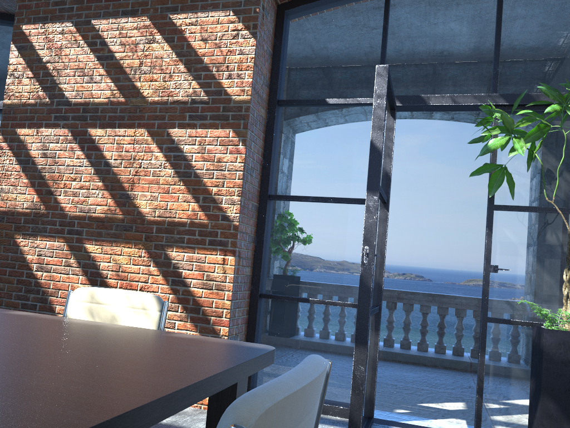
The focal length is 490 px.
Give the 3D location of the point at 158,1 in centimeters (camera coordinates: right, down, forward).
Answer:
(-106, -195, 415)

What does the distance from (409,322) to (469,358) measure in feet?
2.98

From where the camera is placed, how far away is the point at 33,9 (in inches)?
178

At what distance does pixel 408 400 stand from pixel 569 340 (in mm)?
1985

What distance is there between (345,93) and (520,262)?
6.25 feet

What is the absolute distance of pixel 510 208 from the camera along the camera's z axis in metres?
3.64

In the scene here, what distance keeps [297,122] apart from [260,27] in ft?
2.64

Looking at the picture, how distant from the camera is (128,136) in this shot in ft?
13.5

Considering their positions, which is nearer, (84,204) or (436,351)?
(84,204)

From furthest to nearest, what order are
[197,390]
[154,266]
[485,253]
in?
[154,266], [485,253], [197,390]

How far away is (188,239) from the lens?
3.86 m

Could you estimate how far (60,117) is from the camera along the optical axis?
4.32 metres

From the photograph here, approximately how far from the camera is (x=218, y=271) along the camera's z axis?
3760mm

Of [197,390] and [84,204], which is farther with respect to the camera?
[84,204]

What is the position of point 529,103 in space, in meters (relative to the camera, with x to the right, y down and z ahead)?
(1.79, -0.95, 3.62)

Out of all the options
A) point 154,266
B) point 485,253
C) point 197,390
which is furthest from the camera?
point 154,266

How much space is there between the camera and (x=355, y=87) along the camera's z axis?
4.09m

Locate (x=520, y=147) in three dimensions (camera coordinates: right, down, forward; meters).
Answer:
(1.47, -0.54, 3.08)

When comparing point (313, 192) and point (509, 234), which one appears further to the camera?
point (313, 192)

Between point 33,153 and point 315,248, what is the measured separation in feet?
8.64

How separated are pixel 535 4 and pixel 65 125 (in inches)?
155

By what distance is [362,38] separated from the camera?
13.5ft

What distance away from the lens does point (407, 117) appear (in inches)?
302
